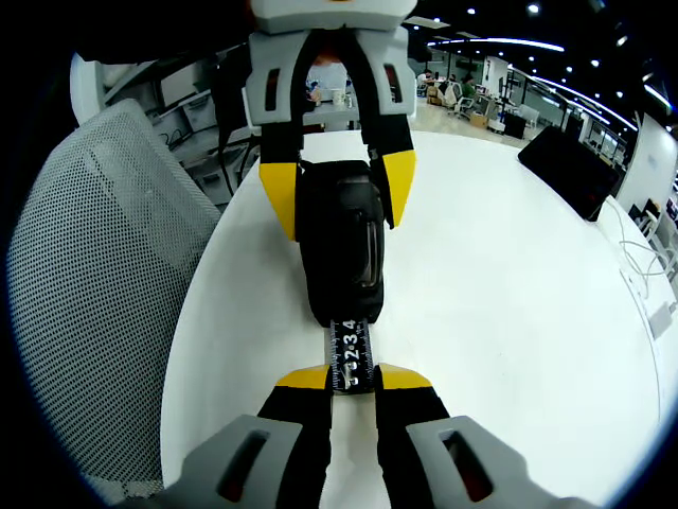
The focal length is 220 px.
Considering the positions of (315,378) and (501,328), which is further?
(501,328)

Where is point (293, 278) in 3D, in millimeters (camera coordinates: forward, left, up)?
(171, 41, -14)

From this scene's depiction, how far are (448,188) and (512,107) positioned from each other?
203.97 inches

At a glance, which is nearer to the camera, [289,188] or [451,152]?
[289,188]

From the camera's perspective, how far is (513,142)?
2.746 m

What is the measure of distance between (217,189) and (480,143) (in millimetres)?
1332

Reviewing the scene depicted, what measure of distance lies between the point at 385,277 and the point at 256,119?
138 mm

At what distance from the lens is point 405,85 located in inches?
3.75

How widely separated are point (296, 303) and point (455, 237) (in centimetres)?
15.5

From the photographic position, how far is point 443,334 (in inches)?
5.33

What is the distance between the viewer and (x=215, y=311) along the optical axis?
0.498 ft

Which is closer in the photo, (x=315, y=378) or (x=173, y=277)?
(x=315, y=378)

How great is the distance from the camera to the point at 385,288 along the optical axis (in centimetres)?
16.2

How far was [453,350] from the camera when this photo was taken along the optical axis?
127 mm

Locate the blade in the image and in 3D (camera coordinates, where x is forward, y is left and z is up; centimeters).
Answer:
(350,344), at (12.3, -0.2, -4.8)

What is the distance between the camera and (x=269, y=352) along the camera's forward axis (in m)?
0.132

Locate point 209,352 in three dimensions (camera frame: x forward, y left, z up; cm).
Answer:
(12.9, 9.7, -6.5)

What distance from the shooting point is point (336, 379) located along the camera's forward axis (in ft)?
0.353
